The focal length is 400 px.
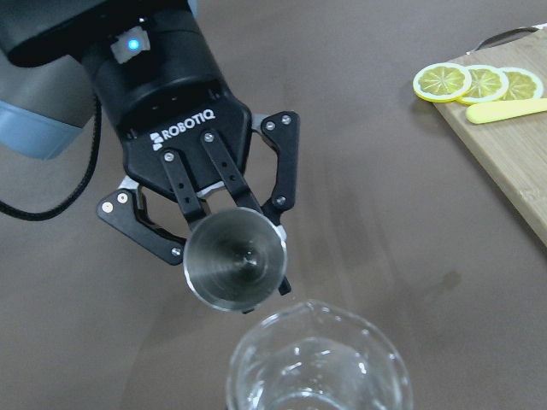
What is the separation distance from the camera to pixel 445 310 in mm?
328

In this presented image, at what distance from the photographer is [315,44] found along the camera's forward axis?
0.534 meters

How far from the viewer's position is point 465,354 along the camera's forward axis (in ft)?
1.010

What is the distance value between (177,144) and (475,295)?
0.271 meters

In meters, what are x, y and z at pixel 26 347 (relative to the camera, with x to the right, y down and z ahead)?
(-0.236, 0.137, 0.375)

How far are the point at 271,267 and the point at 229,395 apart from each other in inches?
6.78

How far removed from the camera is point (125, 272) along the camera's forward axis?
39.9 cm

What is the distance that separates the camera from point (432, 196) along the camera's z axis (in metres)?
0.384

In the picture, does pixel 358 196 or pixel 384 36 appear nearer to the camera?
pixel 358 196

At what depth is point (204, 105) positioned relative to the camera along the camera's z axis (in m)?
0.218

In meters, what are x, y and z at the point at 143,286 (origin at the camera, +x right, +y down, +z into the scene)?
(-0.129, 0.081, 0.387)

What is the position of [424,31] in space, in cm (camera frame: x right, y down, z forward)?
(19.4, -22.4, 51.2)

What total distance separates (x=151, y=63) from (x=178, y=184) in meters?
0.063

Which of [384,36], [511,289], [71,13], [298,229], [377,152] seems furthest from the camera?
[384,36]

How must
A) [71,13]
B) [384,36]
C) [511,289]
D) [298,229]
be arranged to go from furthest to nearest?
[384,36] → [298,229] → [511,289] → [71,13]

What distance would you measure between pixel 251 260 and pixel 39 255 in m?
0.324

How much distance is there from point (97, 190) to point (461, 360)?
1.345 ft

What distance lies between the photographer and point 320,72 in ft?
1.655

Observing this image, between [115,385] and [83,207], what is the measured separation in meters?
0.207

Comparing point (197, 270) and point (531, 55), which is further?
point (531, 55)

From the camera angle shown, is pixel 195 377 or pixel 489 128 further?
pixel 489 128

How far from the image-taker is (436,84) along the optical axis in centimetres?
42.9

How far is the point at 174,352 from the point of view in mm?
348
